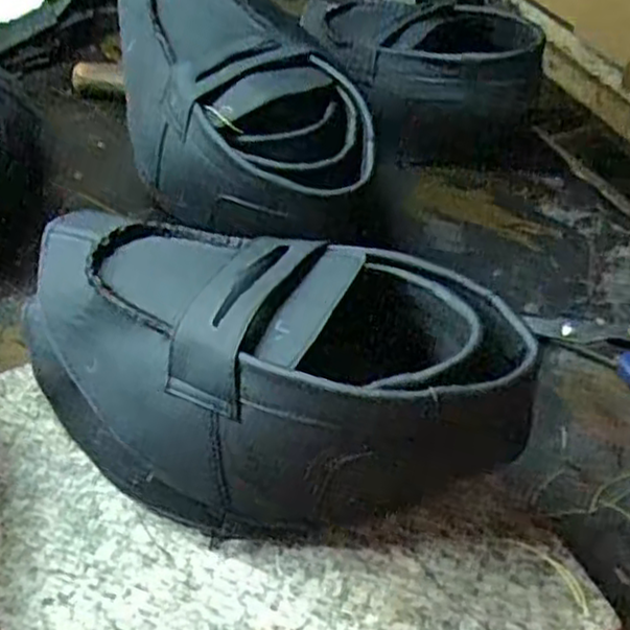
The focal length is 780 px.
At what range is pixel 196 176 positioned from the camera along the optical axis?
1.668ft

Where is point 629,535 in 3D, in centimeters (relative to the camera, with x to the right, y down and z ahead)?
(14.7, 10.3, 36.7)

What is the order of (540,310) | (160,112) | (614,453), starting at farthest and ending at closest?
(160,112), (540,310), (614,453)

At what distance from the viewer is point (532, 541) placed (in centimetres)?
34.9

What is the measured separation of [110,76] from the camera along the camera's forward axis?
0.717 metres

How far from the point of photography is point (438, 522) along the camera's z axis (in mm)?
359

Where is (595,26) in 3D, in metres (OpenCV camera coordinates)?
(0.436, -0.450, 1.243)

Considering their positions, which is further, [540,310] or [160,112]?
[160,112]

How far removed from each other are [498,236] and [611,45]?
86.2 cm

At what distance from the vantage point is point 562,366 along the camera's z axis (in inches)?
17.54

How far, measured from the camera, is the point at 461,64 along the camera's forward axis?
548 millimetres

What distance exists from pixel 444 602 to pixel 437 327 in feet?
0.392

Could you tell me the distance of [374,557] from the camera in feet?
1.145

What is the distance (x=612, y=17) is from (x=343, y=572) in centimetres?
110.7

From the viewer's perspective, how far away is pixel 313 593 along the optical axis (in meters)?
0.339

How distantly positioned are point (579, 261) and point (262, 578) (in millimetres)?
294

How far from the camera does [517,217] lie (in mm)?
546

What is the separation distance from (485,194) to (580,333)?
0.152 meters

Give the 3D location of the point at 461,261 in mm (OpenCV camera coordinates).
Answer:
(96, -35, 518)

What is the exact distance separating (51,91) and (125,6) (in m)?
0.203

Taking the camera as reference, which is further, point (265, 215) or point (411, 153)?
point (411, 153)

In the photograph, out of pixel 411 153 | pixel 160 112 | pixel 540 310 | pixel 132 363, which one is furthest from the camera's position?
pixel 411 153
